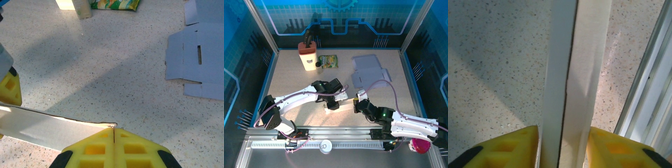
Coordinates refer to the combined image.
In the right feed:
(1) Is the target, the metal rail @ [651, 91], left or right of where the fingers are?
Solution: right
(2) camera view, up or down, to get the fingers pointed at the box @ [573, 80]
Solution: up
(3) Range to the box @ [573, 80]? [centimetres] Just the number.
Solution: 7.1
